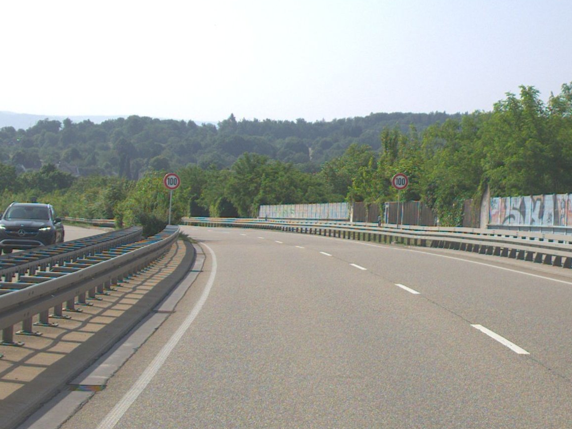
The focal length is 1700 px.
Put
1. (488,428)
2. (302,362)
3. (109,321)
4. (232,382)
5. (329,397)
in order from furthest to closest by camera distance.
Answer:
1. (109,321)
2. (302,362)
3. (232,382)
4. (329,397)
5. (488,428)

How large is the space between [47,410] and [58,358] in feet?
10.9

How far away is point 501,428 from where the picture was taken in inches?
464

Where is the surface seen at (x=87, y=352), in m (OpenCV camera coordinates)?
(-1.95, 1.35, 16.75)

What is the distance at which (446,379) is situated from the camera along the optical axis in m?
15.1

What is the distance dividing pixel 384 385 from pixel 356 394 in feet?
2.59

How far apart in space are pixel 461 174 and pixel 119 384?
216 ft

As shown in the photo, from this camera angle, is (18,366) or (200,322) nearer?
(18,366)

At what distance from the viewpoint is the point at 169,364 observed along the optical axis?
16272 millimetres

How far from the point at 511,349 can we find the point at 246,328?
4.06 meters

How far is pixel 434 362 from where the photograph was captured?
16.7 m

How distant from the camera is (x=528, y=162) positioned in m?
64.0

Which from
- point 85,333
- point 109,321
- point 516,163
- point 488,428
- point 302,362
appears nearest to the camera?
point 488,428

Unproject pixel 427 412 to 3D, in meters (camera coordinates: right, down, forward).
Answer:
(1.05, 1.47, 12.65)

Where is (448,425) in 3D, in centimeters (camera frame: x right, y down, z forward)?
(115, 148, 1195)

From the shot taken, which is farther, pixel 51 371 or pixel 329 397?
pixel 51 371

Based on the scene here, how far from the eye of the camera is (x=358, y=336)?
64.2ft

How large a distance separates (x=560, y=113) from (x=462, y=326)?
1958 inches

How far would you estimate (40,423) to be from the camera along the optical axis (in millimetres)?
11919

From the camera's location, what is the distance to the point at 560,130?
221 feet

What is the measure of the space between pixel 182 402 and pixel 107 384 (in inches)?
56.3

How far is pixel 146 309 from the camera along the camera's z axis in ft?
76.1

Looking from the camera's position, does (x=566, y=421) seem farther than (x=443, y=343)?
No
